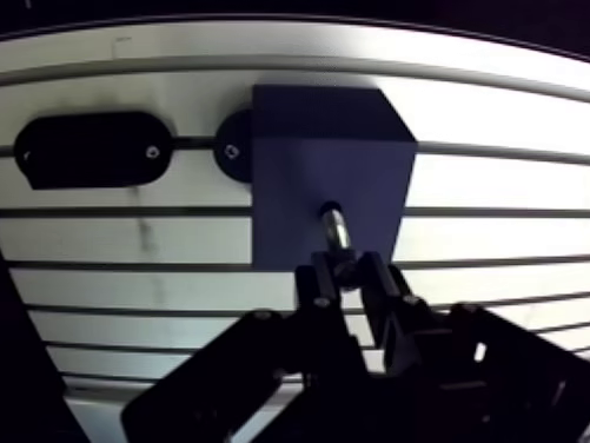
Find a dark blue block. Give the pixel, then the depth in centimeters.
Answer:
(300,129), 20.1 centimeters

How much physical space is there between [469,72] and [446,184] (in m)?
0.08

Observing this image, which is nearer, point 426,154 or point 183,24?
point 183,24

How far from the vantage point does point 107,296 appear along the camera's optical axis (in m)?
0.33

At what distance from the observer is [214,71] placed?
0.785 feet

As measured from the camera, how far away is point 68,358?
380mm

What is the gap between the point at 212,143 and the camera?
0.890 feet

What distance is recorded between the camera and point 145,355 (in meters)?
0.38

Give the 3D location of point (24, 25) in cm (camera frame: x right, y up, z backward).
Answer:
(-15.3, 11.4, -20.7)

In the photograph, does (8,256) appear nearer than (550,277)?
Yes

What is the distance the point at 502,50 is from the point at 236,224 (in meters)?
0.21

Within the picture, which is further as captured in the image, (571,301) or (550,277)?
(571,301)

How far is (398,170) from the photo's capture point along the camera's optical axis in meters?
0.20

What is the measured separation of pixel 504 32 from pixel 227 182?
19.8 cm

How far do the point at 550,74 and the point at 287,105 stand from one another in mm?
178

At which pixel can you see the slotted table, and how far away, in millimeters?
(523, 236), 332 millimeters

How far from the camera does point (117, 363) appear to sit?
38.6 centimetres

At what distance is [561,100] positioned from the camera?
0.26m

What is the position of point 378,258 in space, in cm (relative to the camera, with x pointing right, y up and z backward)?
(3.2, -1.4, -16.8)

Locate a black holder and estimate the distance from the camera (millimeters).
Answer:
(86, 149), 245 millimeters
